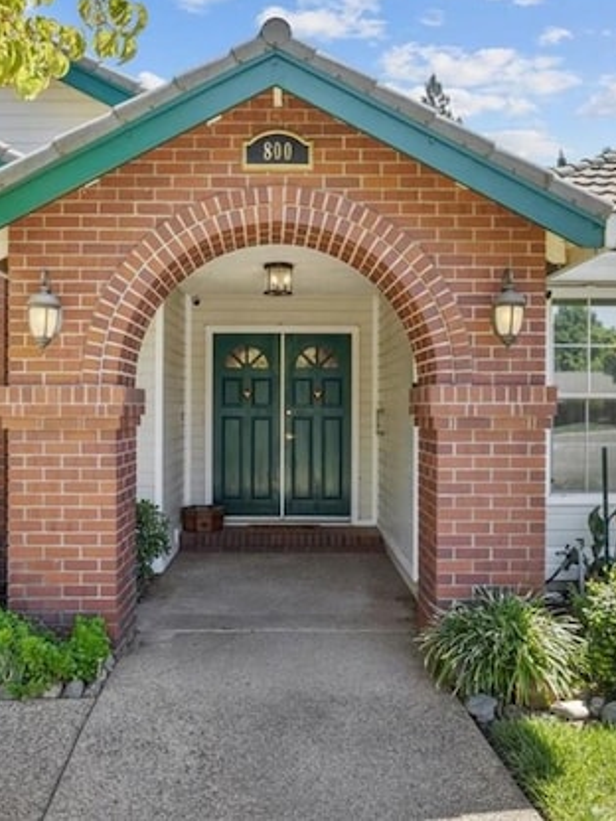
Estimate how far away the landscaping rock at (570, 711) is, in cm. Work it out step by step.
Edge pixels: (550, 709), (589, 710)
Real span: about 23.7 cm
Span in the image = sqrt((589 - 550)^2 + (710 - 709)^2) = 39 px
Focal length: about 790 px
Distance = focal length * real span / span in the image = 790 * 23.7 / 39 = 480.1 cm
